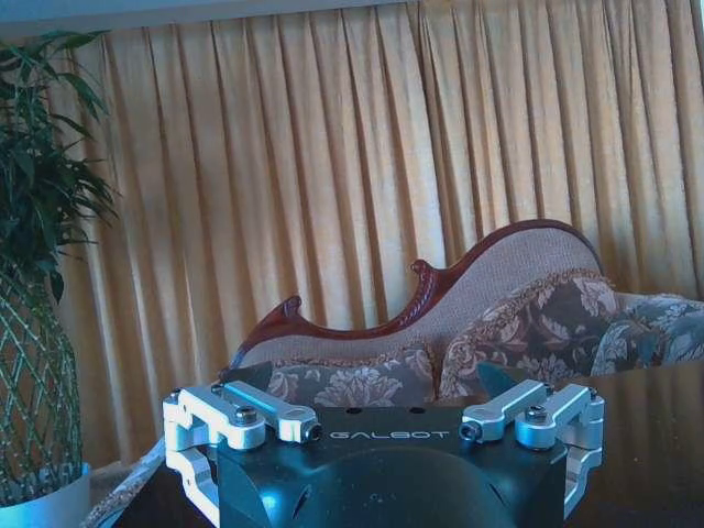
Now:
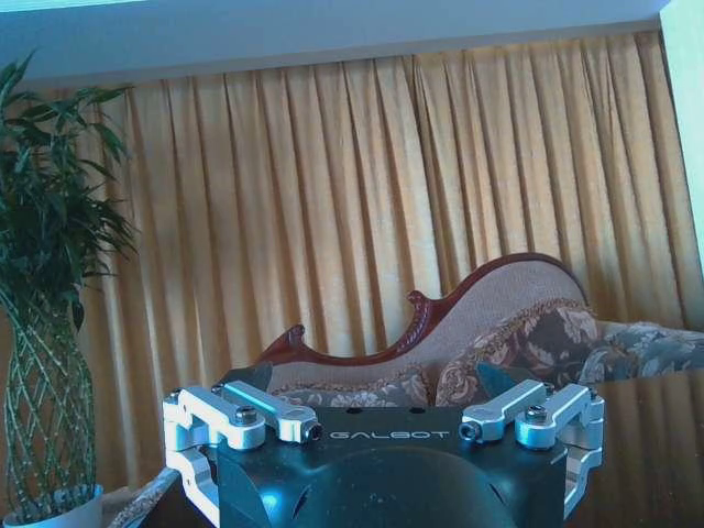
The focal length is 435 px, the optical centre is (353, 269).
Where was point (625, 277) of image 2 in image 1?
[638, 246]
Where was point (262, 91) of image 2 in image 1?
[253, 41]
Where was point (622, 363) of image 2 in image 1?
[647, 338]
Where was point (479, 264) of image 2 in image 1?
[486, 232]
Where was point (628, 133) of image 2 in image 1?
[649, 91]
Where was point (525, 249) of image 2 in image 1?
[534, 216]
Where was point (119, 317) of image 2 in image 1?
[104, 287]
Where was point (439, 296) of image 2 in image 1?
[444, 266]
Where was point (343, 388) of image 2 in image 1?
[343, 364]
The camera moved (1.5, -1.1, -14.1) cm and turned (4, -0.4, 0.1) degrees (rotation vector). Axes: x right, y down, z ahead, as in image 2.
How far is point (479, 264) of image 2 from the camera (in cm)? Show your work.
In image 1: (486, 232)
Lens distortion: small
Without the rotation = (486, 232) rotated by (-4, 0.4, -0.1) degrees = (489, 262)
Shift in x = 489 − 479 = 10 px
Pixels from centre = 489 − 353 = 136 px
Depth = (focal length × move right − pixels from centre × move ahead) / shift = (435 × 1.5 − 136 × (-14.1)) / 10 = (652.5 − (-1917.6)) / 10 = 2570.1 / 10 = 257.0 cm
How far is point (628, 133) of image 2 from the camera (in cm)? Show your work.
In image 1: (649, 91)
Lens distortion: small
Without the rotation = (649, 91) rotated by (-4, 0.4, -0.1) degrees = (646, 124)
Shift in x = 646 − 628 = 18 px
Pixels from centre = 646 − 353 = 293 px
Depth = (focal length × move right − pixels from centre × move ahead) / shift = (435 × 1.5 − 293 × (-14.1)) / 18 = (652.5 − (-4131.3)) / 18 = 4783.8 / 18 = 265.8 cm
